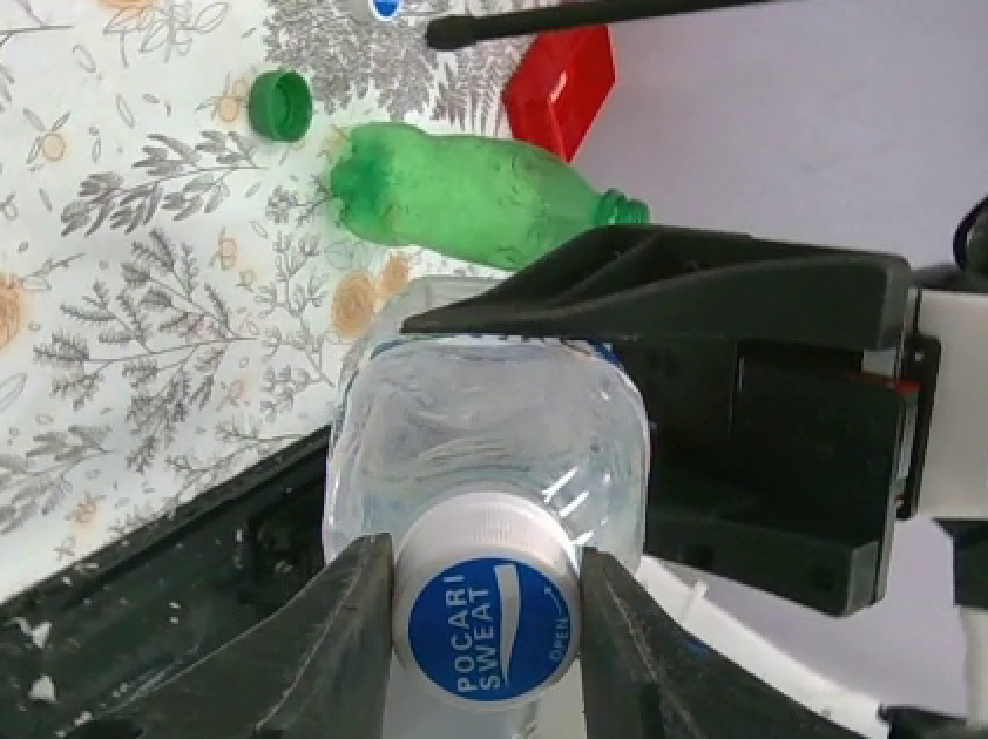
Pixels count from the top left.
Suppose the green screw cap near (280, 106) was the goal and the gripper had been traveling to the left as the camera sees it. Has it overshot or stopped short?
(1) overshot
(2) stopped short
2
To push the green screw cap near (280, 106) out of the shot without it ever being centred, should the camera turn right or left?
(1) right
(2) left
1
